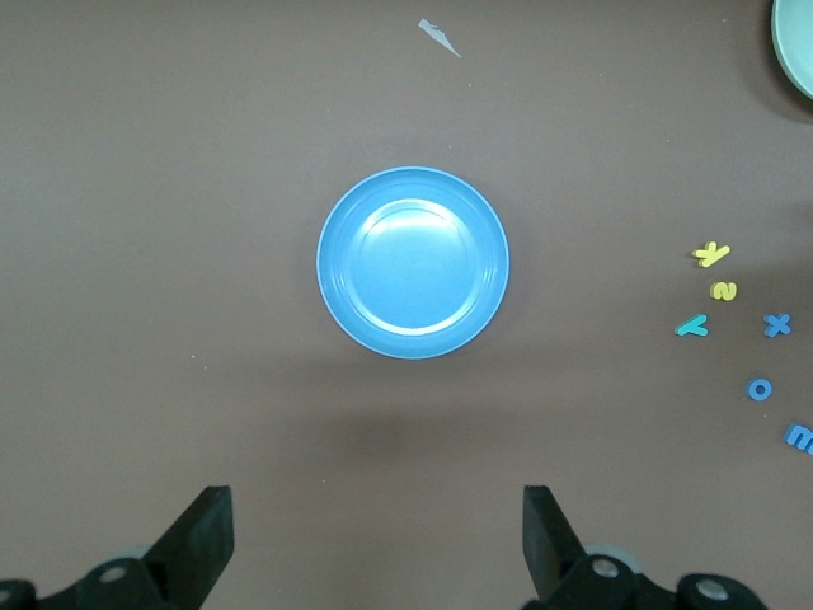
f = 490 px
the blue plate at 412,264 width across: 19.9 centimeters
